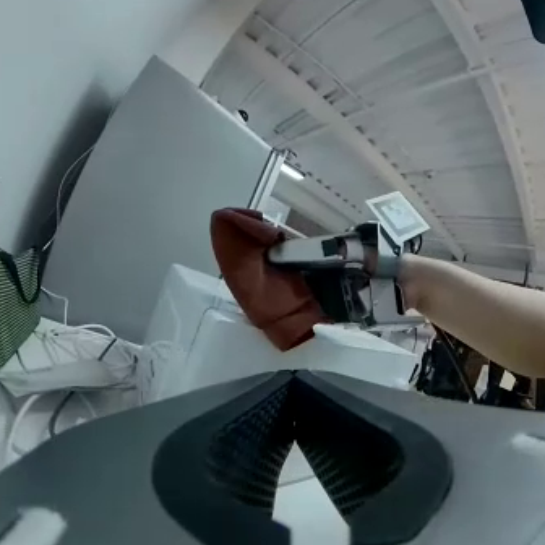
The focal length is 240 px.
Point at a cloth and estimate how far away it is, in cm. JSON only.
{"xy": [252, 283], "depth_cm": 25.6}
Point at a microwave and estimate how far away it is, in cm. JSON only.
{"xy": [193, 334], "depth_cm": 23.3}
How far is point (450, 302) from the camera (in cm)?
23.9
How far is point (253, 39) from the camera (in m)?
1.781
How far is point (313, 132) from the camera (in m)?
2.671
